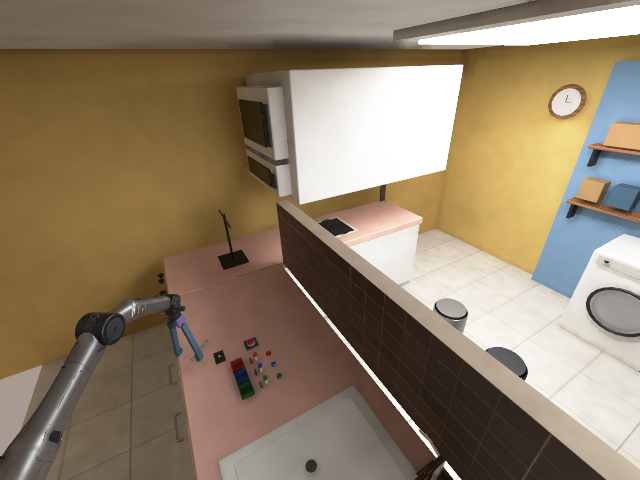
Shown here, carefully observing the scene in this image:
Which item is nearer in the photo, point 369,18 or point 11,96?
point 369,18

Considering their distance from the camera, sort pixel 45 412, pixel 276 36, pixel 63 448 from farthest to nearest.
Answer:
pixel 63 448 > pixel 276 36 > pixel 45 412

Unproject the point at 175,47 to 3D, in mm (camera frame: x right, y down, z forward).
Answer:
(-1155, -1539, 2342)

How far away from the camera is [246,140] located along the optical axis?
9.487 ft

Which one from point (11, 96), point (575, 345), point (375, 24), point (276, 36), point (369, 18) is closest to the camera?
point (369, 18)

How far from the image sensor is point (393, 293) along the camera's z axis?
4.414 feet

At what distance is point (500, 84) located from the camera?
3658 millimetres

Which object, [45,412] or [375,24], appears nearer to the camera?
[45,412]

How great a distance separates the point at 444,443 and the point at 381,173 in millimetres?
2108

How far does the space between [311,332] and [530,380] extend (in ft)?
7.01

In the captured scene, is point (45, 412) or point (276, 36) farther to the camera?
point (276, 36)

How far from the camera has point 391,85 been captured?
2.40m

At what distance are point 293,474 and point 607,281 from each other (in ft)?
10.30

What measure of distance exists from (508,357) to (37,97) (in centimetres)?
402.5

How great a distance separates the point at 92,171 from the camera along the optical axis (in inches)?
98.82

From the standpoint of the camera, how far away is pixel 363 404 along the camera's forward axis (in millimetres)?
1500

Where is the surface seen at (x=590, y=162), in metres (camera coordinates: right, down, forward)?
(2.698, -0.773, 2.922)

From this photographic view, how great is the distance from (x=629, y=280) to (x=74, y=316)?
5145mm

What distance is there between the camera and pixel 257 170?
2780mm

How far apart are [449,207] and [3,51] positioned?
519.8 centimetres

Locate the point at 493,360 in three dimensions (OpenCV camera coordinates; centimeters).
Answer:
(60.1, 41.8, 101.6)

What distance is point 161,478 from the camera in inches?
81.37

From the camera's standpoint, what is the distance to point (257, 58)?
9.070 ft
